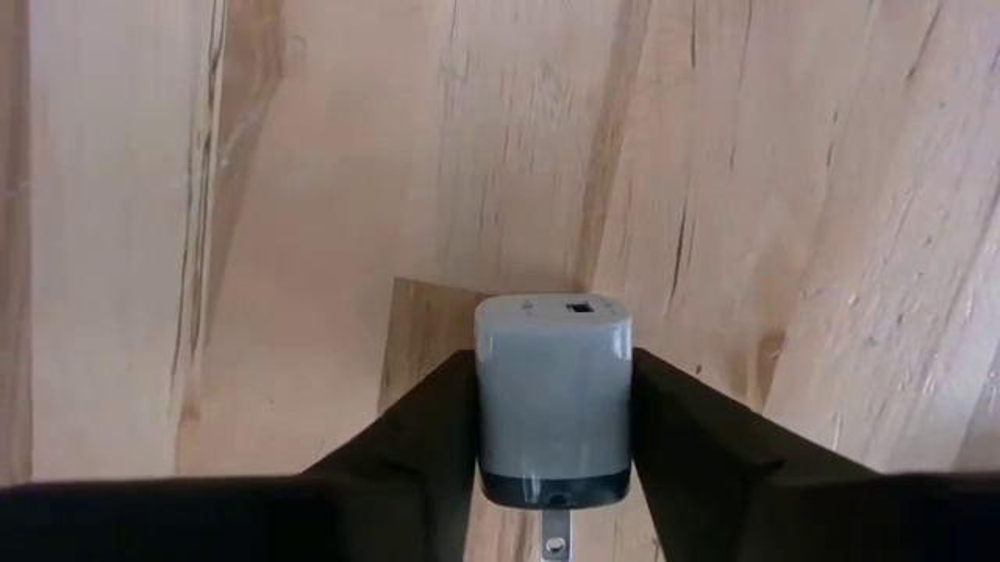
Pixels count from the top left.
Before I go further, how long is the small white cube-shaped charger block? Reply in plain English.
It comes to about 41 millimetres.
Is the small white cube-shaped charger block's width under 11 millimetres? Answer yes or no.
No.
